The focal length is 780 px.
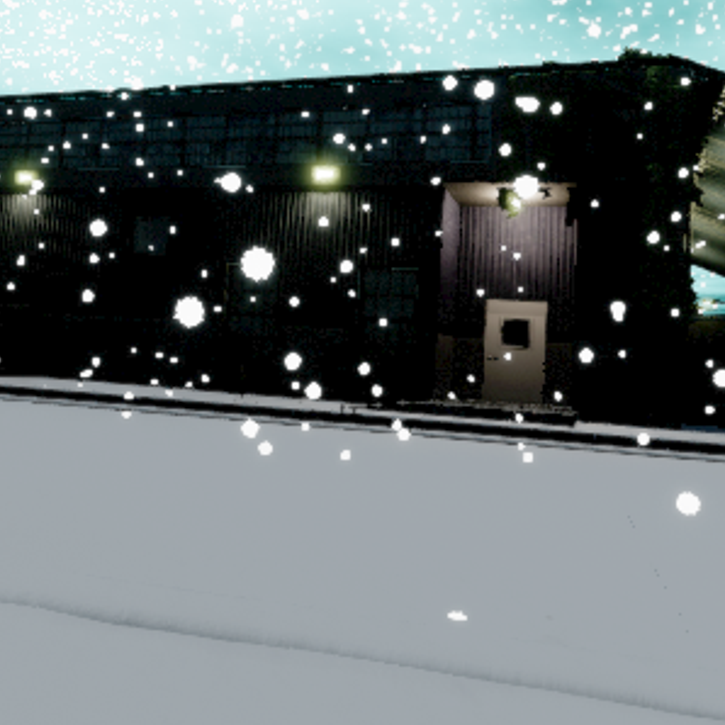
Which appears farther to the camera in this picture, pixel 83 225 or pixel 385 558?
pixel 83 225

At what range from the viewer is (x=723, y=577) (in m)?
5.33

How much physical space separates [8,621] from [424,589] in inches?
93.1

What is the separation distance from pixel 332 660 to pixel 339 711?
379 millimetres

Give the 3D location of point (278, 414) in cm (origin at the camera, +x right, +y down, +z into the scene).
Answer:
(-161, 92, 1513)

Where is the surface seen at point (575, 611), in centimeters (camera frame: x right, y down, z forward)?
(114, 130, 436)

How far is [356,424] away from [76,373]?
31.8 feet

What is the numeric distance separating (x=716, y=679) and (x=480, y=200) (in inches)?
674

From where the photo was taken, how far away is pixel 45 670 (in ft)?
8.12

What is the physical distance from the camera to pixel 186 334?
19.9m

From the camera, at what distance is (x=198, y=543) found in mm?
5313

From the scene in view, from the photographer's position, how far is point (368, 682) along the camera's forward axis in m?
2.55

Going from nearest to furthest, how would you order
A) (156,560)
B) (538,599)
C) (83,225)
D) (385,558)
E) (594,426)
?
1. (538,599)
2. (156,560)
3. (385,558)
4. (594,426)
5. (83,225)

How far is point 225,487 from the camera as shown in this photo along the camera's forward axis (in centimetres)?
749

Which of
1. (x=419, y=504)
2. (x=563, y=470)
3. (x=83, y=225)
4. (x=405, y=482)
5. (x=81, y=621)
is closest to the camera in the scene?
(x=81, y=621)

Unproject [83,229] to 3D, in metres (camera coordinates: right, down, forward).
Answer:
(-7.60, -3.70, 20.89)

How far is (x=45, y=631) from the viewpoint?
278 cm

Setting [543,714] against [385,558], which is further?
[385,558]

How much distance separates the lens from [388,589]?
4487 mm

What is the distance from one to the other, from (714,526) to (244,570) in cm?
456

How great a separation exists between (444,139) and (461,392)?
627 cm

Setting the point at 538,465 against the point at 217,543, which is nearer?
the point at 217,543

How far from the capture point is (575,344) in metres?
17.0
